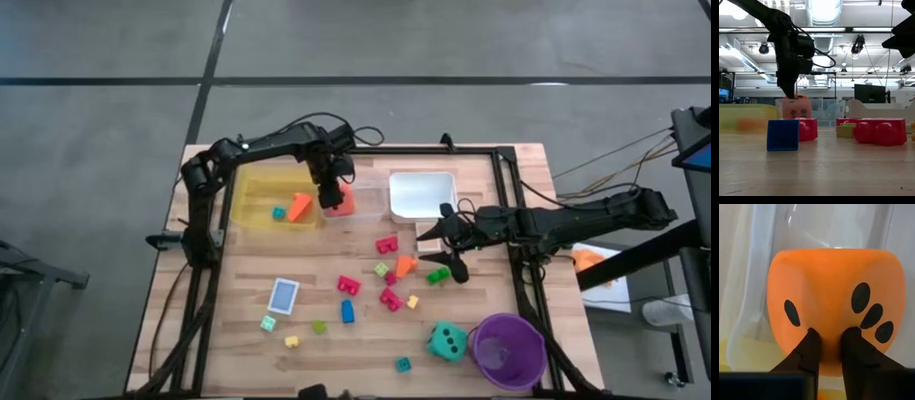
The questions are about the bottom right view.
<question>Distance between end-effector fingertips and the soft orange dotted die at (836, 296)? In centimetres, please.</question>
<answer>Approximately 3.4 cm.</answer>
